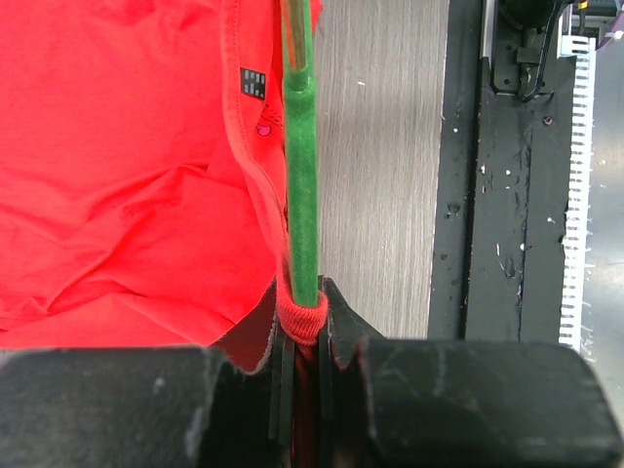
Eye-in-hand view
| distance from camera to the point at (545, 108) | 44cm |
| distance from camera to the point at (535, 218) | 43cm |
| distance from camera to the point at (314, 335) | 9cm |
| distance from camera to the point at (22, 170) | 45cm |
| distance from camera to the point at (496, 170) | 44cm |
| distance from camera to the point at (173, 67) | 45cm |
